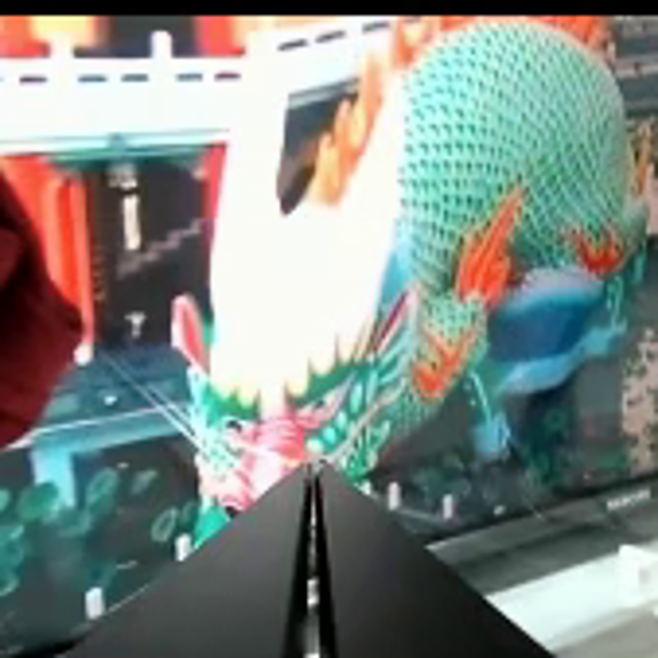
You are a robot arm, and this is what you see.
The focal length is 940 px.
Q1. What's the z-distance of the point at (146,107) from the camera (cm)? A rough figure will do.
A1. around 29 cm

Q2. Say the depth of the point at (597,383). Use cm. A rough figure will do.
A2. around 42 cm

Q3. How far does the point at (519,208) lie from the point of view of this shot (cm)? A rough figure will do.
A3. around 37 cm

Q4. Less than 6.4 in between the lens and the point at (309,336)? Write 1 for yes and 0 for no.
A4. 0

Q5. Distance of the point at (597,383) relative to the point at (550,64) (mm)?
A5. around 143 mm

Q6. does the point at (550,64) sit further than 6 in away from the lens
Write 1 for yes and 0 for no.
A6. 1

